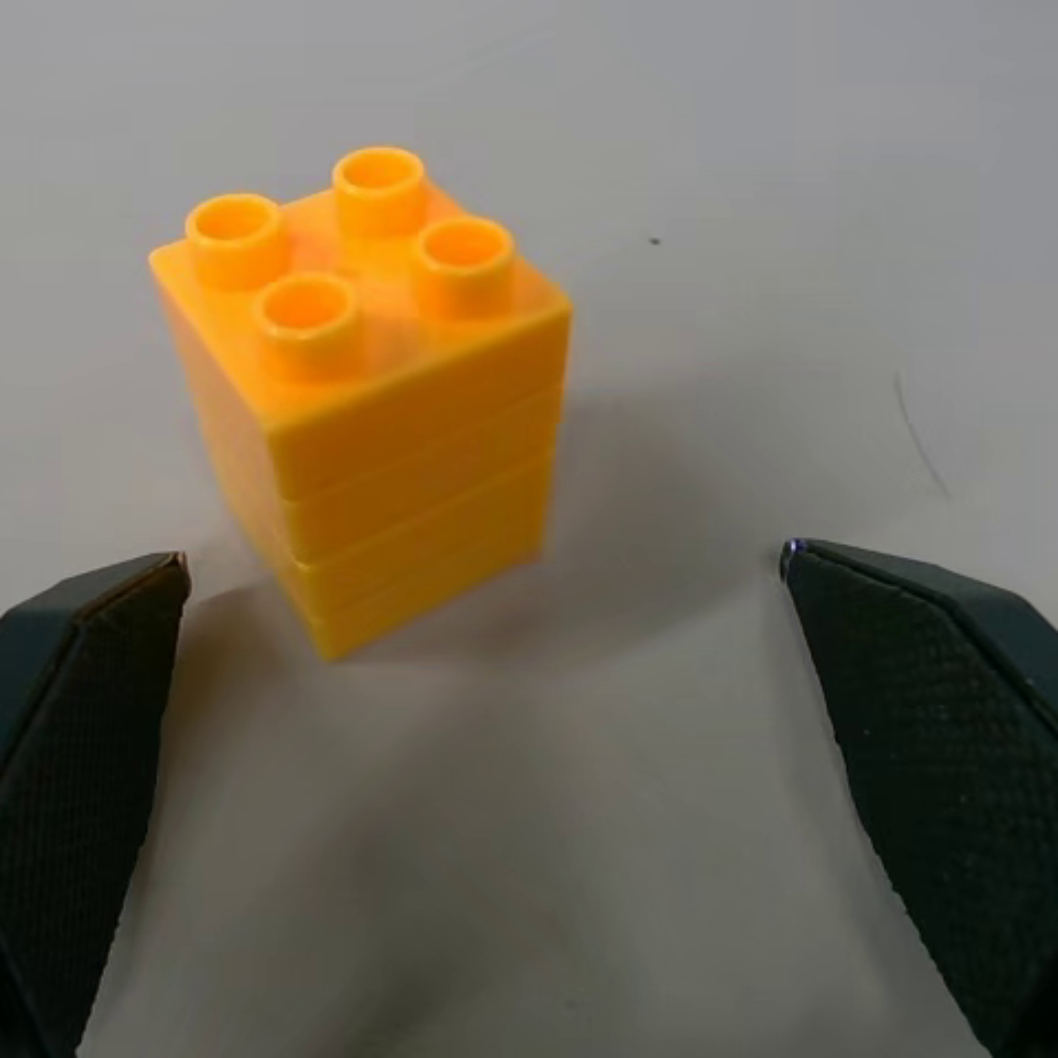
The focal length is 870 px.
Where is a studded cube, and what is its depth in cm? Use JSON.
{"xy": [364, 397], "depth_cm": 7.7}
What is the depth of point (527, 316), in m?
0.082
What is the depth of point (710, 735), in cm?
9.5
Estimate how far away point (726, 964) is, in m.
0.082
